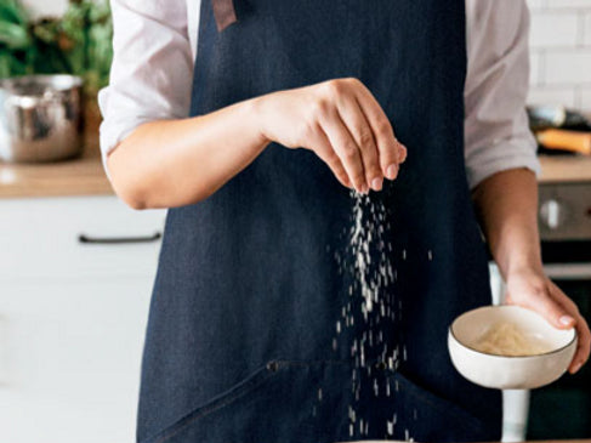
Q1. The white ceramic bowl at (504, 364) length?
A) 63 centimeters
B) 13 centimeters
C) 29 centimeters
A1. B

